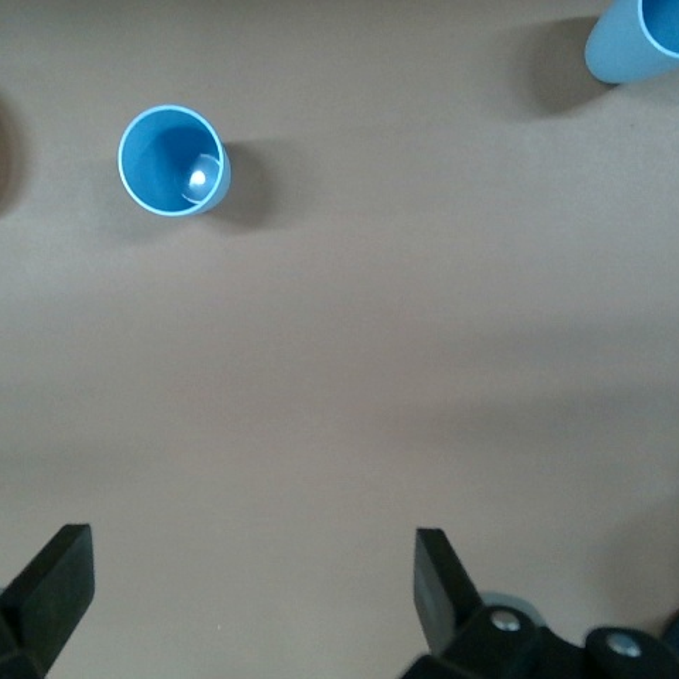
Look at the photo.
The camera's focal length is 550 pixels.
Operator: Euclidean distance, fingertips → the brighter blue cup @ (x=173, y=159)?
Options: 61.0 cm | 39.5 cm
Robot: 39.5 cm
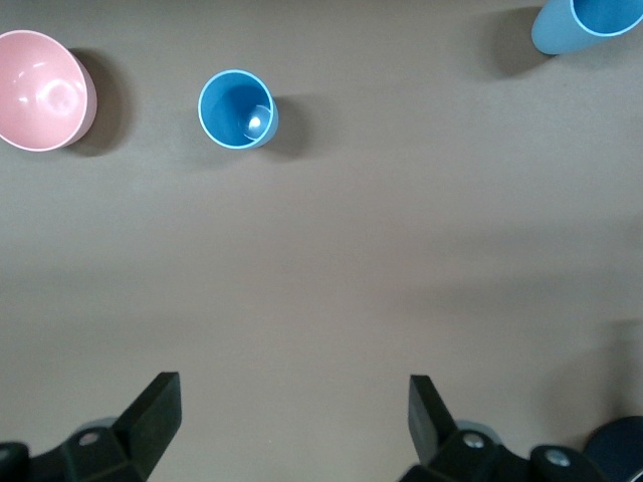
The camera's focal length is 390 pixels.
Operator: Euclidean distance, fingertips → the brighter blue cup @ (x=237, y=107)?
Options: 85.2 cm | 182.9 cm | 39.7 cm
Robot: 39.7 cm
